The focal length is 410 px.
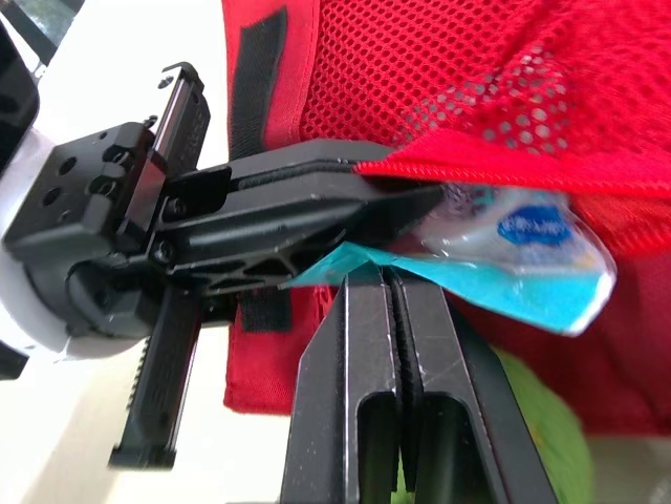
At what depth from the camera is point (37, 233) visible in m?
0.092

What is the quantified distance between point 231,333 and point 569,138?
123 mm

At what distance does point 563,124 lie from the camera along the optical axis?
102mm

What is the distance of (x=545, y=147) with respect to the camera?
0.103 m

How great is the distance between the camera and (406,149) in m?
0.095

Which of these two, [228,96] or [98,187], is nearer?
[98,187]

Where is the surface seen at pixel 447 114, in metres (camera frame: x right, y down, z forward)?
(0.031, -0.039, 0.115)

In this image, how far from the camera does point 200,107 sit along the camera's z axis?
5.50 inches

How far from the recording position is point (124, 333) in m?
0.110

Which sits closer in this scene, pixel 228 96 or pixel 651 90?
pixel 651 90

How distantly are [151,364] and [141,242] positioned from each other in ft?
0.103

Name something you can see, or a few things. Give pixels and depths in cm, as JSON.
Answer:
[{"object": "teal packet", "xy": [524, 264], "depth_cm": 8.9}]

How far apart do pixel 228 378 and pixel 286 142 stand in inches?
3.41

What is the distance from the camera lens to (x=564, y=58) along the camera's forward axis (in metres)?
0.104

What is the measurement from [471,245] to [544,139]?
36mm

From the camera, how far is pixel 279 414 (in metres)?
0.137

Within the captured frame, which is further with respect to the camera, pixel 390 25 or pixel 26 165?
pixel 390 25

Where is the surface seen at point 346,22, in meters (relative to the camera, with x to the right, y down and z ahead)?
(0.003, -0.079, 0.138)
